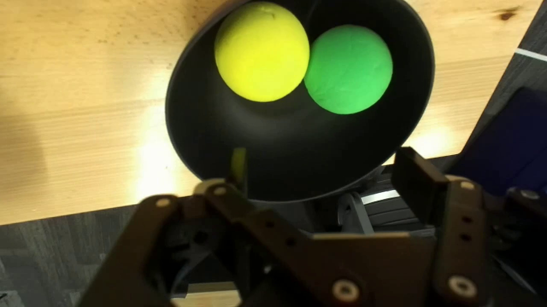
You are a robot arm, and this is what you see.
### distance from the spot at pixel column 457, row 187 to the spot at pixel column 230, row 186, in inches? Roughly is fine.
It's about 3 inches.

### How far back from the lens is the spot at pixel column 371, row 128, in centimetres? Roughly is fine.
About 27 centimetres.

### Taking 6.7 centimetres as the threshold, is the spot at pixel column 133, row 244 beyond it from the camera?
Yes.

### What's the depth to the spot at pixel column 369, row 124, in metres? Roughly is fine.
That's 0.27 metres.

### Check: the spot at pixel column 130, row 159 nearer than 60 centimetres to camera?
Yes.

